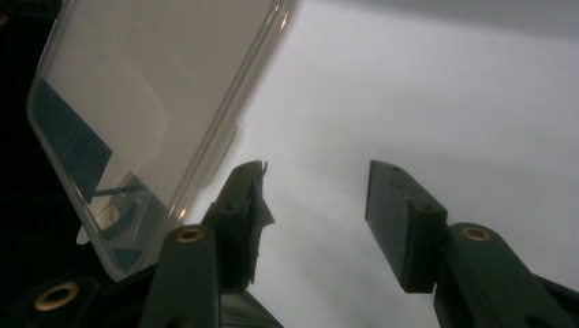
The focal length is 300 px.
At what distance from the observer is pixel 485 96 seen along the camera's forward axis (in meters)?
0.106

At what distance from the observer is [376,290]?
4.56 inches

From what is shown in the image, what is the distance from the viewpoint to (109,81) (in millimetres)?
268

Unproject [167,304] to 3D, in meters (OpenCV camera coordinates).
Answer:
(-0.021, 0.024, 0.050)

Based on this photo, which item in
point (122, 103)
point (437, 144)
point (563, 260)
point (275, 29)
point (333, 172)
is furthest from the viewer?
point (122, 103)

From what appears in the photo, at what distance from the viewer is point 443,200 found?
108 millimetres

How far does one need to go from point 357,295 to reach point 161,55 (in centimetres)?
21.2

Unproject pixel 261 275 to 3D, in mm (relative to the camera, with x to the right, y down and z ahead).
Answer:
(-14, 55, 147)

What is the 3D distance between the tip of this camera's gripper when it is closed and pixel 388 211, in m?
0.036

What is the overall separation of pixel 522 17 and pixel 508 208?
67mm

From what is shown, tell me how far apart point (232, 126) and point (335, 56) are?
0.229 feet

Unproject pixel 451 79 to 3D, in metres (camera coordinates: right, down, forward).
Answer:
(0.062, -0.032, 0.113)

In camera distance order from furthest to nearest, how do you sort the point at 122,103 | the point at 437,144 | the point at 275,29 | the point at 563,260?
the point at 122,103 → the point at 275,29 → the point at 437,144 → the point at 563,260

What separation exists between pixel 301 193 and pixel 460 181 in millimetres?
67

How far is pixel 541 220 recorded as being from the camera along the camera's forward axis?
3.62 inches

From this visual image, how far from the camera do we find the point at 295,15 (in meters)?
0.160

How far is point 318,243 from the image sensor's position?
13.3 cm

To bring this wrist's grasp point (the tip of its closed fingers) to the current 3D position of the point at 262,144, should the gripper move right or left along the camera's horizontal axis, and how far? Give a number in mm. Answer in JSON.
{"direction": "left", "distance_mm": 23}

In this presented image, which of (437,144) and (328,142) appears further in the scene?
(328,142)

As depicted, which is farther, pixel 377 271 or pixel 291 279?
pixel 291 279

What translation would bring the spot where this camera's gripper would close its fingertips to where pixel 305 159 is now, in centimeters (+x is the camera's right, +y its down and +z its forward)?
(-0.1, -0.9, 3.1)

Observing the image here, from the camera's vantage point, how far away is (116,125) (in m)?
0.250

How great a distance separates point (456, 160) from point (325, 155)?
0.053 meters

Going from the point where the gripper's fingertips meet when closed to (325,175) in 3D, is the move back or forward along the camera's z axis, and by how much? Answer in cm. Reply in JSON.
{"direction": "forward", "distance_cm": 2.3}

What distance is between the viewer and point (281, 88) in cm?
15.7

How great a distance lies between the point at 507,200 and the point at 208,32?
0.621 ft

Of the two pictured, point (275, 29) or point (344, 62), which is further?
point (275, 29)
